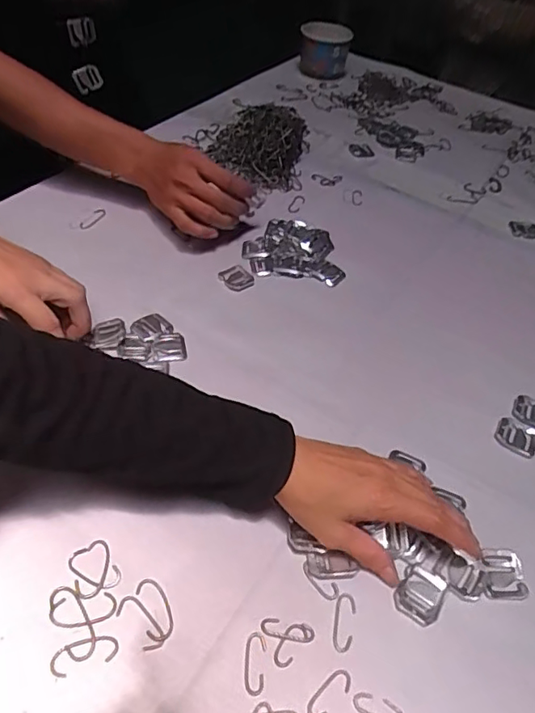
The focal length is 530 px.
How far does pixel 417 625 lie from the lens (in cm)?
35.9

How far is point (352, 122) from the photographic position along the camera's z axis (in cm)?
87.4

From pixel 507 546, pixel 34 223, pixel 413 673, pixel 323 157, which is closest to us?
pixel 413 673

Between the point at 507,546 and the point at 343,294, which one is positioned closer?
the point at 507,546

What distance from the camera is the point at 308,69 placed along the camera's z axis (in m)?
0.962

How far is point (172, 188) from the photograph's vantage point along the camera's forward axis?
0.577 meters

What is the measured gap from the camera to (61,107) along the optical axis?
1.989 feet

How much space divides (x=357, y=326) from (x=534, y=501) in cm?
22.7

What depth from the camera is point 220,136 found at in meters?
0.789

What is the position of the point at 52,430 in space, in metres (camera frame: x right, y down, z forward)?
(-0.120, 0.041, 0.298)

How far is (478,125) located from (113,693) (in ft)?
3.139

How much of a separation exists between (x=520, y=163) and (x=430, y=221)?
0.823 ft

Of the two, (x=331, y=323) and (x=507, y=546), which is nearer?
(x=507, y=546)

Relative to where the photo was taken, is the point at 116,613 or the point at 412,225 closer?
the point at 116,613

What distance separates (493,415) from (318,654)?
0.860ft

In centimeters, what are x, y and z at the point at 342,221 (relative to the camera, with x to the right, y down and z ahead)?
(9.4, -17.0, 67.3)

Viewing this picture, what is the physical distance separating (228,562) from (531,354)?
1.206 feet

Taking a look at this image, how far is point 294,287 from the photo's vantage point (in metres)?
0.583

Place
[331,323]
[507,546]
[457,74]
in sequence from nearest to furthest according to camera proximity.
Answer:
[507,546] → [331,323] → [457,74]

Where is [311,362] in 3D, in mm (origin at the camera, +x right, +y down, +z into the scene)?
(43, 6, 517)

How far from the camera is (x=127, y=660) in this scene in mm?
330

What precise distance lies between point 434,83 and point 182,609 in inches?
40.26

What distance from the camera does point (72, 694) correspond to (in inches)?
12.41
